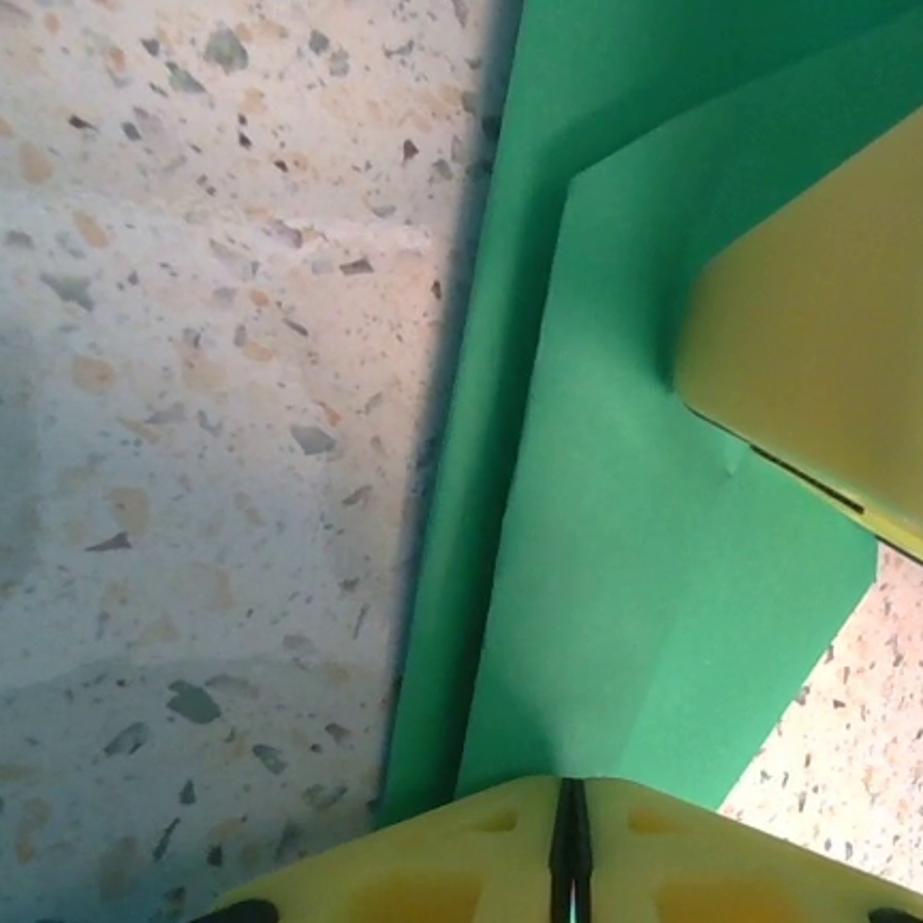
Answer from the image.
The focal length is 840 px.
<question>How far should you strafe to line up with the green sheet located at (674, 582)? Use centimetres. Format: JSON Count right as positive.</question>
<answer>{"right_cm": 1.3}</answer>
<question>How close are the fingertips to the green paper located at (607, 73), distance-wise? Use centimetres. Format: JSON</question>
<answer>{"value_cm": 8.5}</answer>
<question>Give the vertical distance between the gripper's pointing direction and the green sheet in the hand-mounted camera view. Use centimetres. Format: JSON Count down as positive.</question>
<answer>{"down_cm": -1.5}</answer>
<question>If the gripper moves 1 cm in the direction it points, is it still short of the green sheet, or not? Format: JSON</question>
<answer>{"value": true}</answer>
